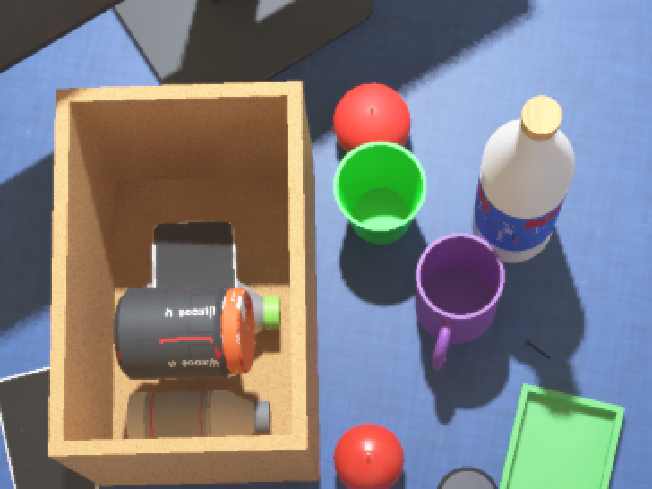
(1) is the cup at (x=380, y=190) further away than 3 feet from cam
Answer yes or no.
Solution: yes
(2) Give the depth of the bottle at (x=196, y=414) relative to the camera.
Solution: 4.5 feet
(3) Measure how far the phone at (x=36, y=475) and the bottle at (x=196, y=414) are from each other.
Solution: 0.5 feet
(4) How far into the scene is the phone at (x=36, y=475), counting from the camera?
Solution: 4.7 feet
